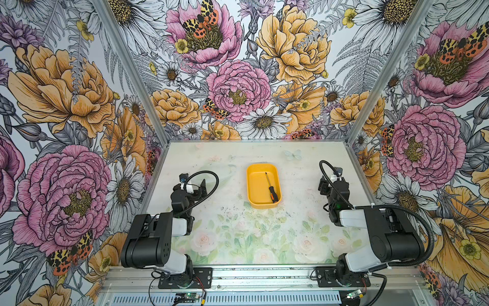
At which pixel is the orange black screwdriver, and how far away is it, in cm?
(274, 199), 94.5 cm
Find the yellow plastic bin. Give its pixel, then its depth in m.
(258, 194), 0.984 m
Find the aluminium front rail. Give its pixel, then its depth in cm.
(224, 278), 76.6 cm
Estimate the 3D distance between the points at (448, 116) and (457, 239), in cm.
41.0
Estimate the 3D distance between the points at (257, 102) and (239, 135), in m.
0.272
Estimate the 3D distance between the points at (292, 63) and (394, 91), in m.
0.493
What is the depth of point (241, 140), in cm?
128.7
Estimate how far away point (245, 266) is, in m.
0.802
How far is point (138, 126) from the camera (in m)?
0.988
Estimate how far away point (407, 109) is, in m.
0.828
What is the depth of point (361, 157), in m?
1.168
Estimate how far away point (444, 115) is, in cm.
67.2
